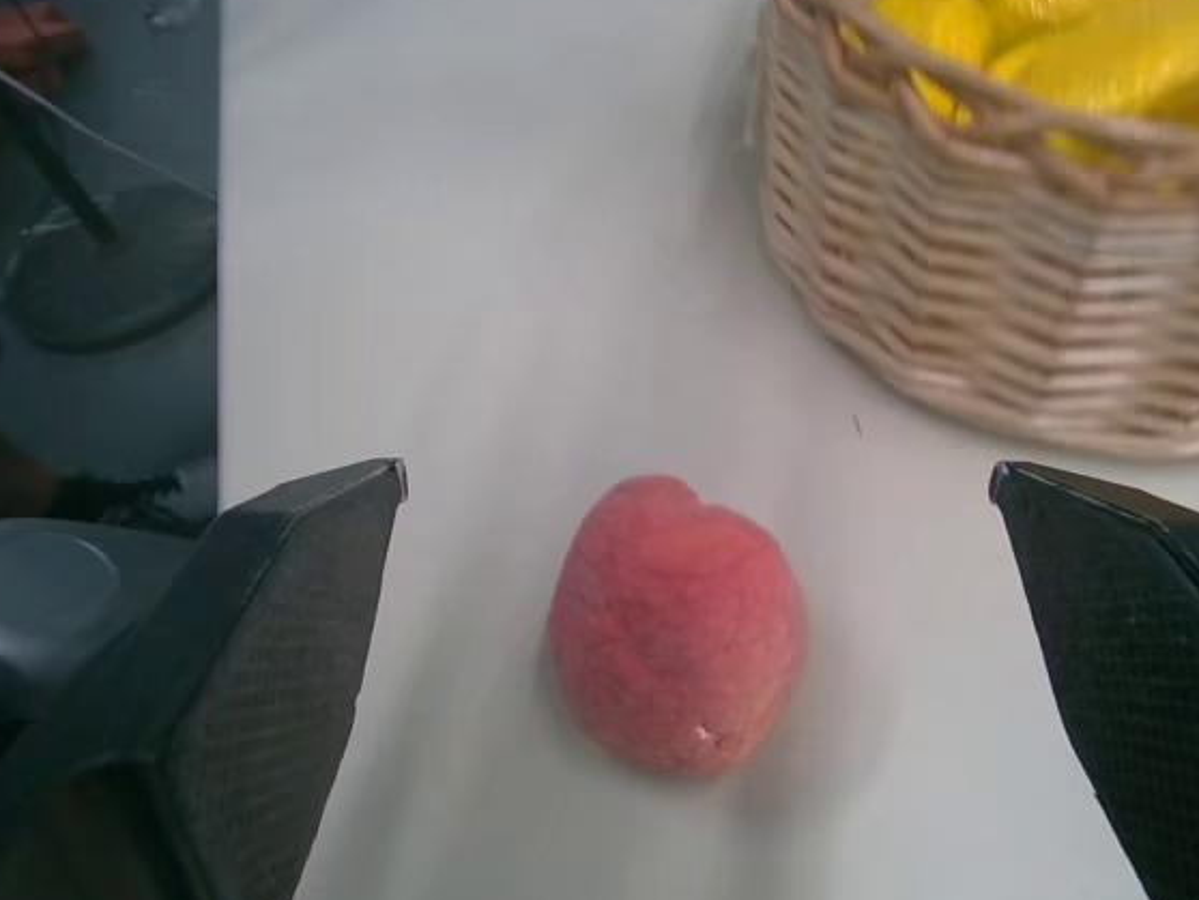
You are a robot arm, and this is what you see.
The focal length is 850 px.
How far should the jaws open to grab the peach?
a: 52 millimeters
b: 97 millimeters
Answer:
a
